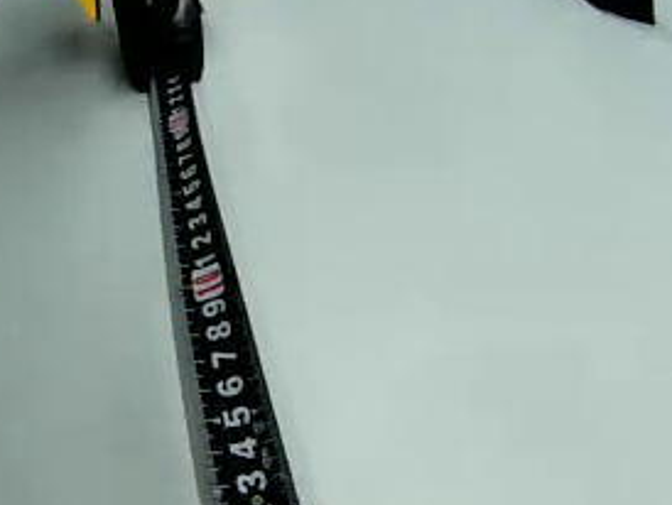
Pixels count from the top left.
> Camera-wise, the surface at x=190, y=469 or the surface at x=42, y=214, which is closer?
The surface at x=190, y=469 is nearer the lens.
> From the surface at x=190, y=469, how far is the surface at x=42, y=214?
Just about 13.9 centimetres.
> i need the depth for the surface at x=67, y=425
Around 14.5 centimetres.
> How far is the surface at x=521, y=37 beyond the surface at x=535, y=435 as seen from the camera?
My estimate is 16.4 centimetres.
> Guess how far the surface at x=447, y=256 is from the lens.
Around 19.4 centimetres.
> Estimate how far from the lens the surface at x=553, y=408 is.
I'd estimate 15.6 centimetres.
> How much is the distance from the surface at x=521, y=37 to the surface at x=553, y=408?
I get 25.6 centimetres.
